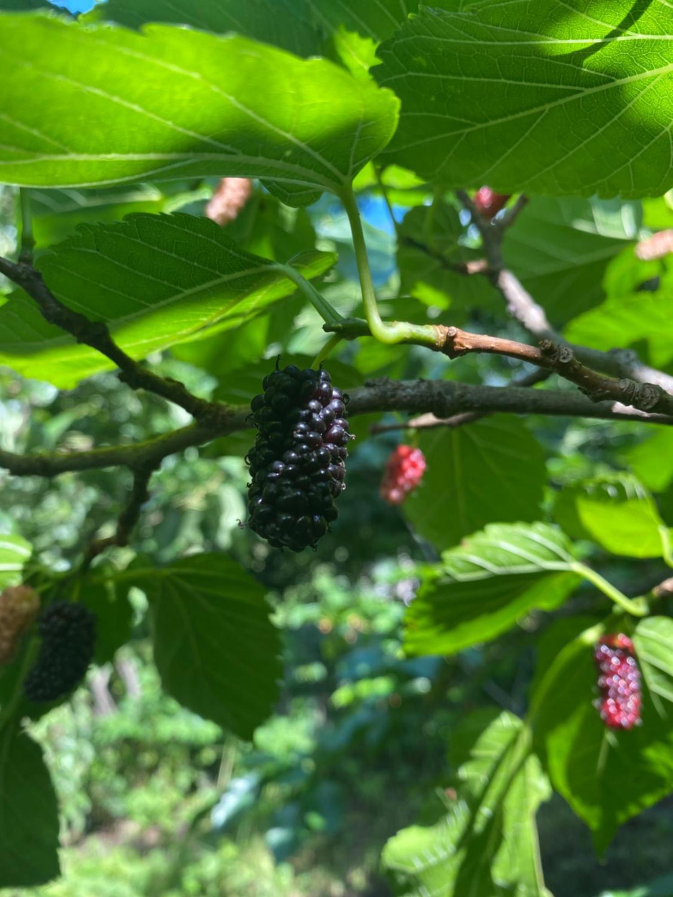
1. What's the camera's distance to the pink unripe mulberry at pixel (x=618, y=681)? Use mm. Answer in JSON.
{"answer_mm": 236}
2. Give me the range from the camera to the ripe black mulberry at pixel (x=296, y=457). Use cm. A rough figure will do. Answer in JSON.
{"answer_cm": 17}
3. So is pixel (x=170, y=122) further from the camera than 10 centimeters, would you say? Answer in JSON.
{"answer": true}
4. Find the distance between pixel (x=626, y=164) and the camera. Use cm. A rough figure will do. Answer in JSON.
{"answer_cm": 19}
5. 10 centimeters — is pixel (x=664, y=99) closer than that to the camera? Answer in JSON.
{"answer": false}
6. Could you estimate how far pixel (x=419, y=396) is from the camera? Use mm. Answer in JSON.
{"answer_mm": 187}
